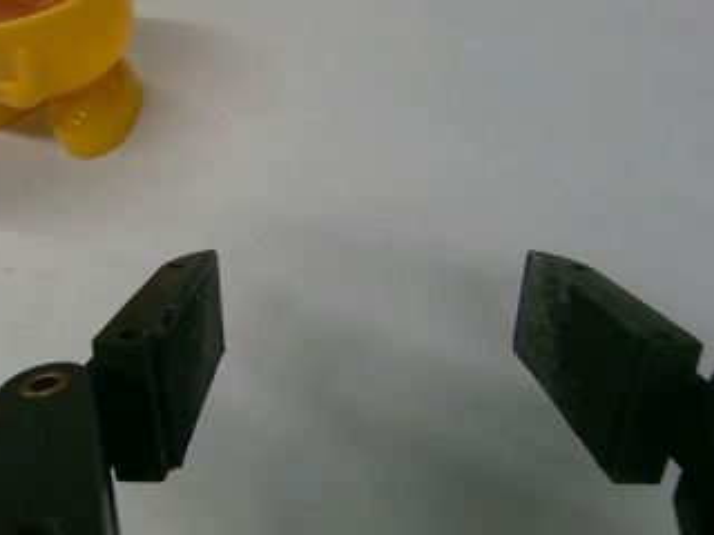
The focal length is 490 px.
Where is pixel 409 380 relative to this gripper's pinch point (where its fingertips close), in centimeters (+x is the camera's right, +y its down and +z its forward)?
(1.1, 2.2, 1.0)

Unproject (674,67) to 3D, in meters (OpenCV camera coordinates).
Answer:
(0.108, -0.068, 0.171)

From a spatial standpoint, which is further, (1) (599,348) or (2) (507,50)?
(2) (507,50)

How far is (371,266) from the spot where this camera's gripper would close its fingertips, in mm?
29

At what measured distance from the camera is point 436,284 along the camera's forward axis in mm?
136

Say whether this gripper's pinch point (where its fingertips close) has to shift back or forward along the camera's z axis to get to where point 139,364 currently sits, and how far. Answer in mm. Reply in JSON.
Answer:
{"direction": "back", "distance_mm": 47}

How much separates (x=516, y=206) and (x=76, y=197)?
0.15 m

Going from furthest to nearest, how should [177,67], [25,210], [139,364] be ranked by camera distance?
[177,67] > [25,210] > [139,364]

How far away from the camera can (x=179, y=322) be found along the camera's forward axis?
0.08m

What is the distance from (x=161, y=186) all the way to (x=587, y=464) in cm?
15.0

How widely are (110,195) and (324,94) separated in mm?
86

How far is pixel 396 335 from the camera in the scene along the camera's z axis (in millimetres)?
129

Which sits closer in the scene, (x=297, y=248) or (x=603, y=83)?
(x=297, y=248)

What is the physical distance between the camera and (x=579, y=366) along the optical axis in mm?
84

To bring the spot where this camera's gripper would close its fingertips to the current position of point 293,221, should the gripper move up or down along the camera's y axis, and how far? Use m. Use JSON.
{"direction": "up", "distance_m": 0.021}

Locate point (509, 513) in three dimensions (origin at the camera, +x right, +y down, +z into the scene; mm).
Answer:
(33, 53, 106)

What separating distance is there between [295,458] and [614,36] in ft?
0.60

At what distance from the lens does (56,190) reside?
170 mm

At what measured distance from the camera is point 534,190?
0.15m

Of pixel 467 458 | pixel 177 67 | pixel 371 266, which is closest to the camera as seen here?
pixel 467 458

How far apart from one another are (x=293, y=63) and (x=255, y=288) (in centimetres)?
10.3

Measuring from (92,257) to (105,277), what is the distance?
11mm

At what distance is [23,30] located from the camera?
0.13 meters

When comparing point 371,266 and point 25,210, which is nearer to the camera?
point 371,266

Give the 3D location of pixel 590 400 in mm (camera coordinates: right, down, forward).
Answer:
(38, 22, 81)

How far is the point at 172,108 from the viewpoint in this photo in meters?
0.19

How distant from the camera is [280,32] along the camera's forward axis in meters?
0.20
